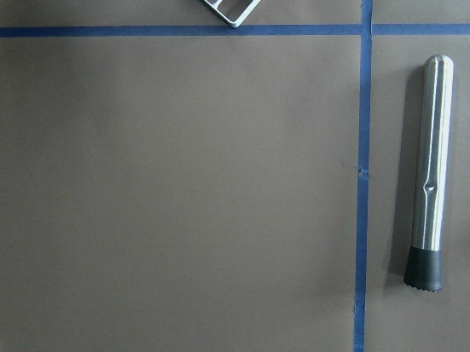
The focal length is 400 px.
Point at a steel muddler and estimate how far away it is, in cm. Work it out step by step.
Position in the image: (428, 181)
Edge pixels: (422, 289), (436, 55)
Size in the image = sqrt((436 - 422)**2 + (289 - 55)**2) = 234 px
Real size ~ 20.8 cm
Depth = focal length * real size / size in the image = 400 * 20.8 / 234 = 35.6 cm
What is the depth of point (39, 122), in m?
0.398
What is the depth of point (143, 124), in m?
0.390
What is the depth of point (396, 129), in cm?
37.2
